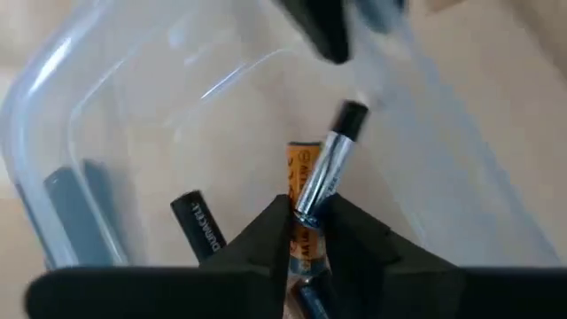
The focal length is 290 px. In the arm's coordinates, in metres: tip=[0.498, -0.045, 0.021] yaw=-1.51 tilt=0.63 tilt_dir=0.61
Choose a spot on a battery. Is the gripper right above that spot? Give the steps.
Battery: at (323, 181)
Going straight down, the gripper lands at: (310, 208)
Error right in the picture ≈ 0.009 m
Error up in the picture ≈ 0.008 m
Picture right, in the arm's axes = (cos(yaw), sin(yaw)) = (cos(-1.51), sin(-1.51)) = (0.061, -0.998)
Picture up, in the arm's axes = (-sin(yaw), cos(yaw)) = (0.998, 0.061)
Move = error right × picture right + error up × picture up = 0.009 × (0.061, -0.998) + 0.008 × (0.998, 0.061) = (0.009, -0.008) m
Target = tip + move = (0.498, -0.045) + (0.009, -0.008) = (0.507, -0.053) m
Distance to move = √(0.009² + (-0.008)²) = 0.012 m
Lined up (within 0.02 m)? 0.012 < 0.02, so yes
